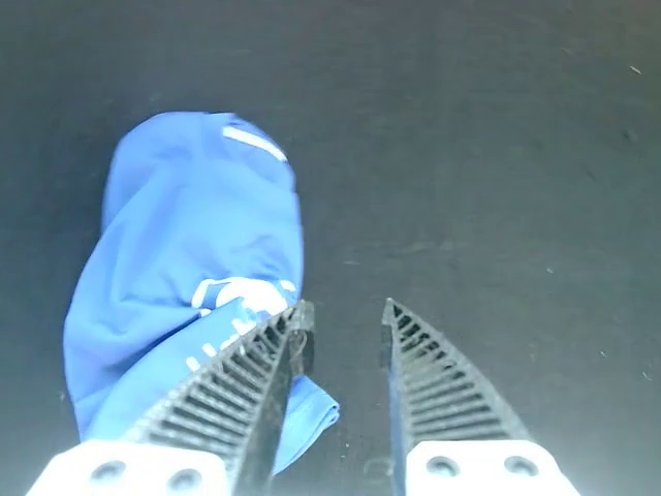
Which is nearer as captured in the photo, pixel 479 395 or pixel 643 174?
pixel 479 395

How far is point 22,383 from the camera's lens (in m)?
0.291

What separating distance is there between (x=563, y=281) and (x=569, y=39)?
186 mm

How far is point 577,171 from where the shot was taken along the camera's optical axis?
332 millimetres

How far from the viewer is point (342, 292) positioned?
308 millimetres

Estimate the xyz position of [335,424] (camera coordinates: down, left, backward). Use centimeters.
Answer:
(11.0, 0.4, -29.2)

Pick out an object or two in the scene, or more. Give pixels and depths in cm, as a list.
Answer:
- blue shirt (186,270): 26.9 cm

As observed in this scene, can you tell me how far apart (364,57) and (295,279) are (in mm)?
174

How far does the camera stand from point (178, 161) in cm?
29.8

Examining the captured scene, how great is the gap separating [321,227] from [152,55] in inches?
6.96

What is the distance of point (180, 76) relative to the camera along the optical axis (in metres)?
0.335

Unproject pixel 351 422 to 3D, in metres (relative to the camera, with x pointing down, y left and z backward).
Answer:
(0.109, -0.006, -0.292)

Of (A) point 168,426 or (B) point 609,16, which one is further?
(B) point 609,16

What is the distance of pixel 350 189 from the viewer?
1.059ft

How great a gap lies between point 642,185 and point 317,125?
23.5 cm

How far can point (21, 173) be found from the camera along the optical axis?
317 millimetres

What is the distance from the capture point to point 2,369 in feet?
0.958
